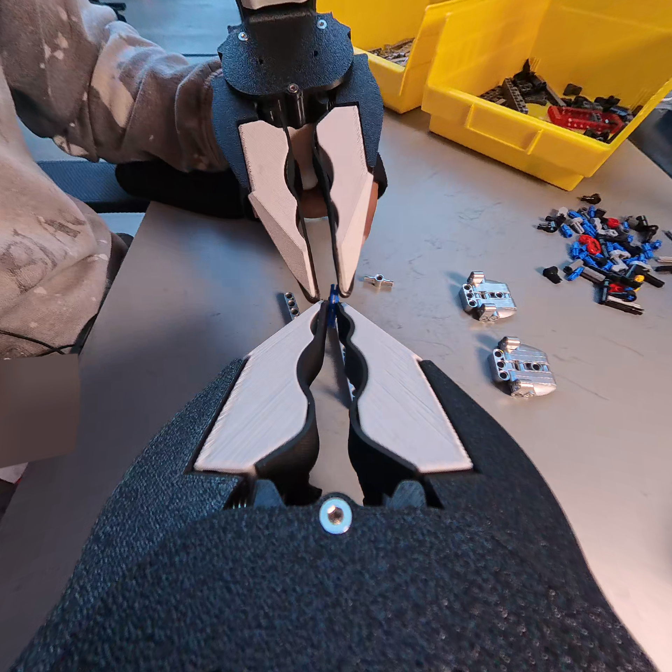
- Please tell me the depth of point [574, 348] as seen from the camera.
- Point [574, 348] sits about 210mm away.
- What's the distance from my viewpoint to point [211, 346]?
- 206mm.
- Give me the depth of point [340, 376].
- That's 196mm.
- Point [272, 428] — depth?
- It's 73mm away.
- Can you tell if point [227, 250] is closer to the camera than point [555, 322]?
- no
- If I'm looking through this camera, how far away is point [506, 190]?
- Roughly 308mm.
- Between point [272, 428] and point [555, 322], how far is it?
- Just about 242mm.
